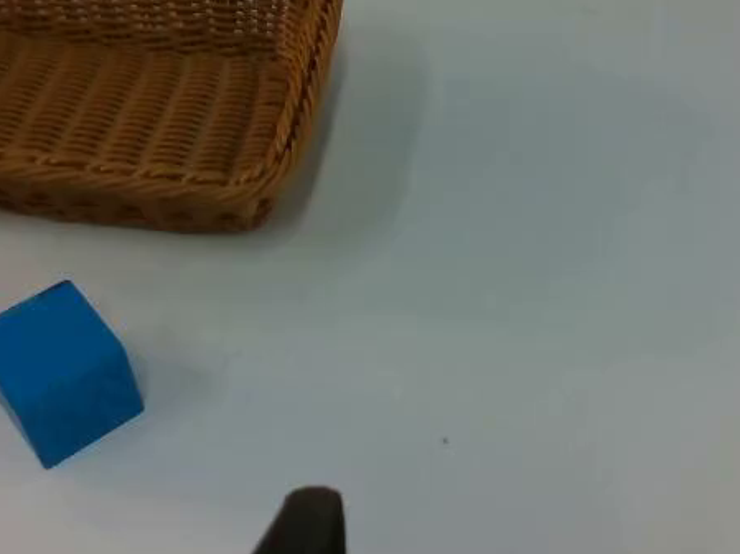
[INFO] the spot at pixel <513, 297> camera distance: 0.497 meters
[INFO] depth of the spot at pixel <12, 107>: 0.585 meters
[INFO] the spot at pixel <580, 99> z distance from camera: 0.598 meters
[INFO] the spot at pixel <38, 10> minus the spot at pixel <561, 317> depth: 0.134 meters
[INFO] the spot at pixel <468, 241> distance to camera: 0.522 meters
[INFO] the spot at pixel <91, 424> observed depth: 0.440 meters
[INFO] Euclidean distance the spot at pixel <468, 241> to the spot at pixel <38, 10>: 0.308 meters
